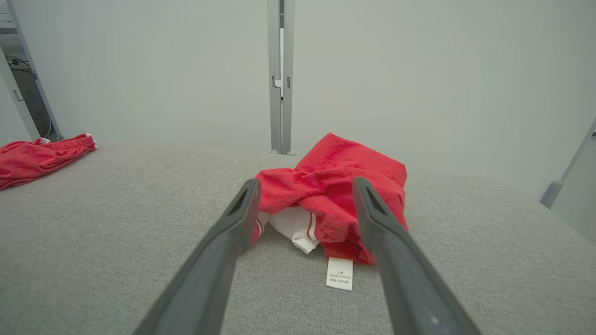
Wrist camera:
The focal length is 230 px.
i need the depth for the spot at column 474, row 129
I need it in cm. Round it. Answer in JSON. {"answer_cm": 72}
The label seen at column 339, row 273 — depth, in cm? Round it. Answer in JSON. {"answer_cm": 24}
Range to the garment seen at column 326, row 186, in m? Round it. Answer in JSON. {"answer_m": 0.25}
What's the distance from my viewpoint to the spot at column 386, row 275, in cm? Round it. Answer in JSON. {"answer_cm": 7}
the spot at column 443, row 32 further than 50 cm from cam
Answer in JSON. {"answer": true}
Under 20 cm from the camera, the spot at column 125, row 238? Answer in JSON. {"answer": false}
